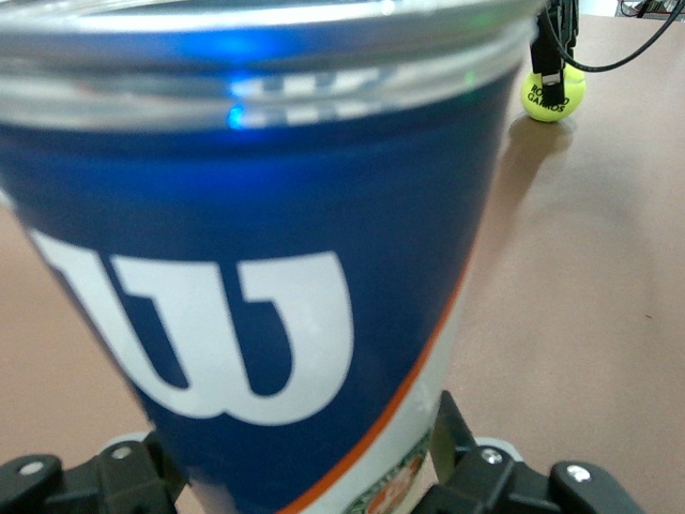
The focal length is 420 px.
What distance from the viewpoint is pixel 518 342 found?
0.867 feet

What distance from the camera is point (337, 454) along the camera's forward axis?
96 millimetres

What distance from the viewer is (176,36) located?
0.07 metres

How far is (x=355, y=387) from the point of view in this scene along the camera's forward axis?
0.09 metres

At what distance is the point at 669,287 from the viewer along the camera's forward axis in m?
0.29

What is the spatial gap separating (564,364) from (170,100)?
0.26 m

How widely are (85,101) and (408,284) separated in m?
0.07

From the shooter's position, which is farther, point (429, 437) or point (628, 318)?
point (628, 318)

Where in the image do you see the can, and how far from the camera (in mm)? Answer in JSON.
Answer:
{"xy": [257, 268], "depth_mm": 77}

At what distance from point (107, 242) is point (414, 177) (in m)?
0.06

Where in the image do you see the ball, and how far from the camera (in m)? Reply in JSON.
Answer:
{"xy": [574, 88], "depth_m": 0.452}

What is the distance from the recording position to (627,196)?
0.38 metres

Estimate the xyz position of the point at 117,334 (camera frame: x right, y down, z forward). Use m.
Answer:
(-0.047, 0.015, 0.084)

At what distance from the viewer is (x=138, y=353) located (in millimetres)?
85

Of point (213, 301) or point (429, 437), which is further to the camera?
point (429, 437)

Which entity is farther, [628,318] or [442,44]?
[628,318]

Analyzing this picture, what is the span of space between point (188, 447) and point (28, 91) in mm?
79

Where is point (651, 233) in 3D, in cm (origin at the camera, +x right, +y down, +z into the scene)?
(25.3, -2.3, 34.1)

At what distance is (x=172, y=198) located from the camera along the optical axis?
73 millimetres
